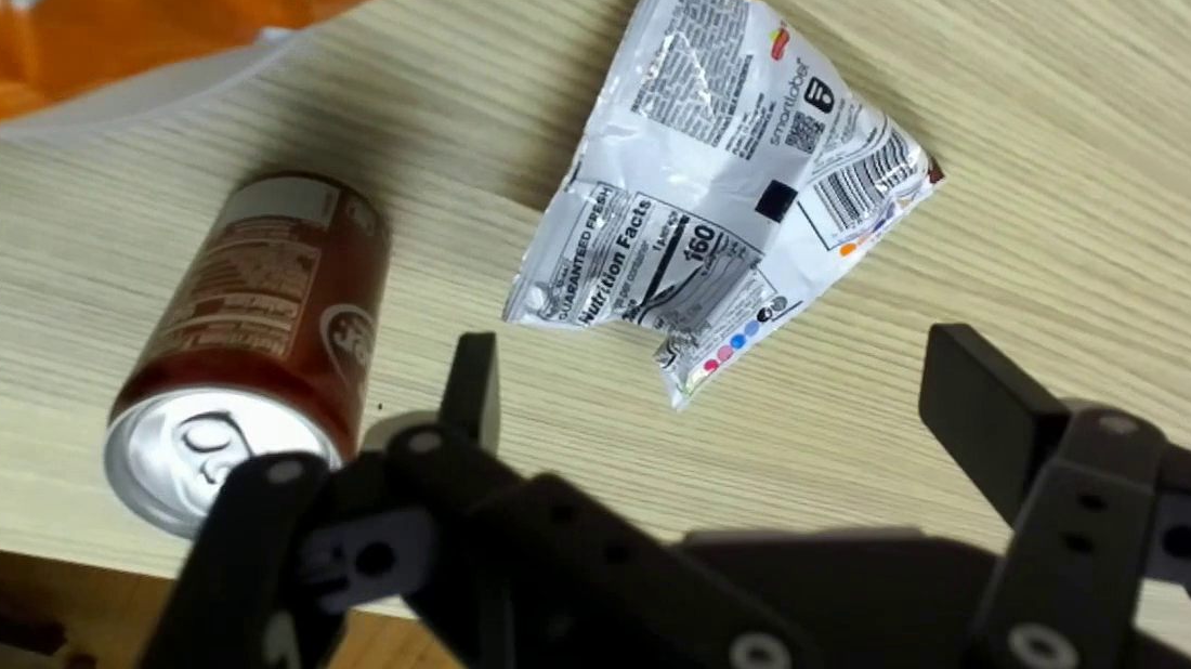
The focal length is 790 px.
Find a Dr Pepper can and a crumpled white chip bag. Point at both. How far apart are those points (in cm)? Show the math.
Dr Pepper can: pixel (269, 291), depth ≈ 19.9 cm
Crumpled white chip bag: pixel (729, 161), depth ≈ 24.3 cm
Gap across the image ≈ 13.1 cm
Depth gap = 24.3 - 19.9 = 4.4 cm
Straight-line distance = sqrt(gap across the image^2 + depth gap^2) = sqrt(13.1^2 + 4.4^2) = 13.8 cm
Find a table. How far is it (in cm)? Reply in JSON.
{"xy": [1108, 52], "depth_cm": 25.8}
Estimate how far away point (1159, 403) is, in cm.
35.8
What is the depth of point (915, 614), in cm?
8.2
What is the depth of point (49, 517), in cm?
33.5
